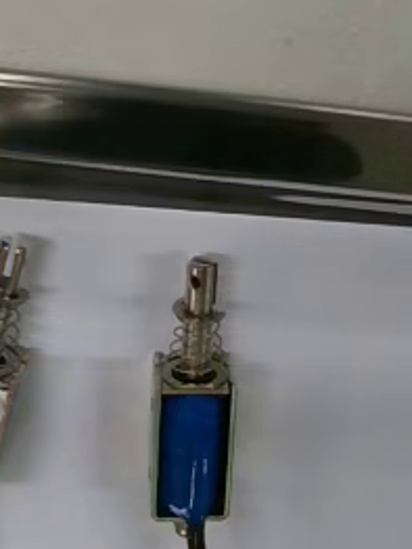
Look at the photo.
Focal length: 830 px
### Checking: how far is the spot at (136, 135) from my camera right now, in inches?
It's 4.6 inches away.

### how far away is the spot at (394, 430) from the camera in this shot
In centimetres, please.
I'd estimate 17.4 centimetres.

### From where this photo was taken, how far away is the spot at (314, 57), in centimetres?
About 14.5 centimetres from the camera.

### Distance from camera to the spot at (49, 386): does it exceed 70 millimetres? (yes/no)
yes

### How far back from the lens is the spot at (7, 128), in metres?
Maybe 0.115 metres.

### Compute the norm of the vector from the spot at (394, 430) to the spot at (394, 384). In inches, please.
approx 0.4 inches

